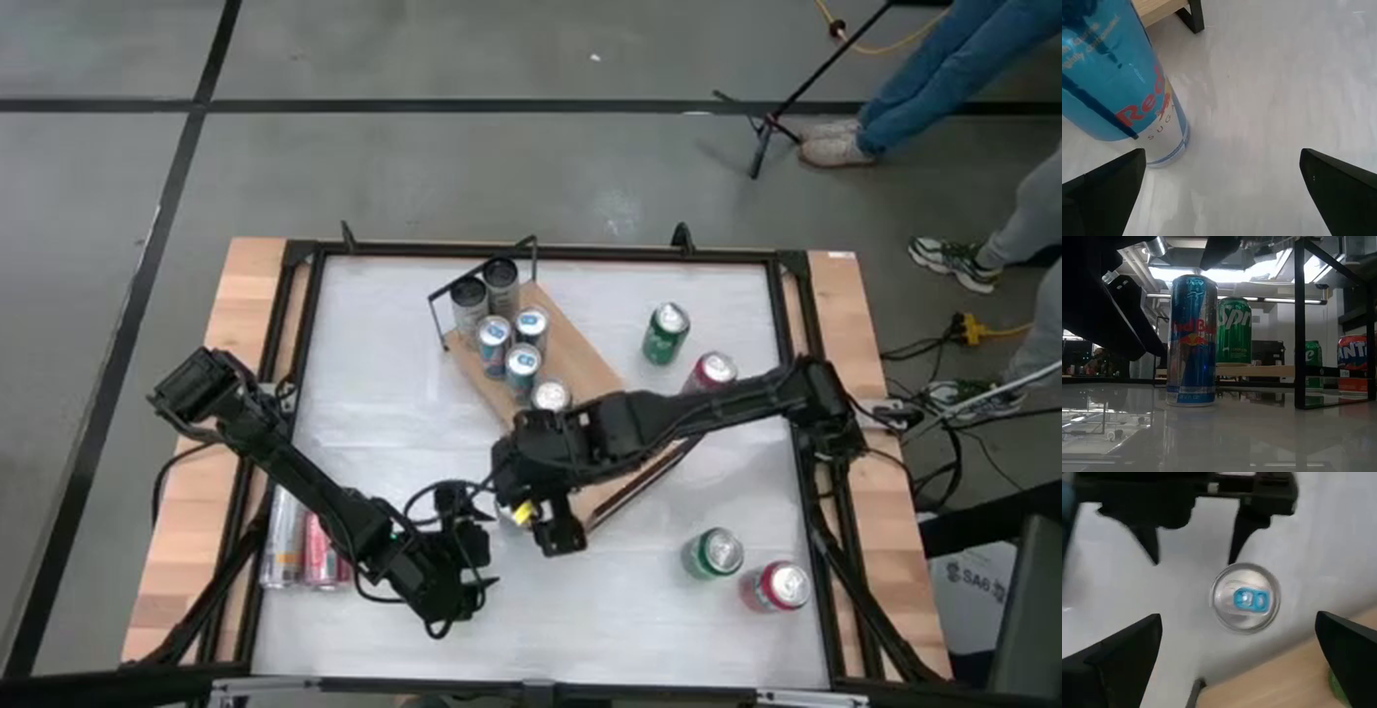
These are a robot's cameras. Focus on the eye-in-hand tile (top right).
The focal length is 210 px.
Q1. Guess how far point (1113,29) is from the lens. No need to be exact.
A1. roughly 0.07 meters

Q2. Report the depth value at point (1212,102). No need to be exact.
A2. roughly 0.18 meters

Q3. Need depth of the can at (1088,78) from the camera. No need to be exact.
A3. roughly 0.07 meters

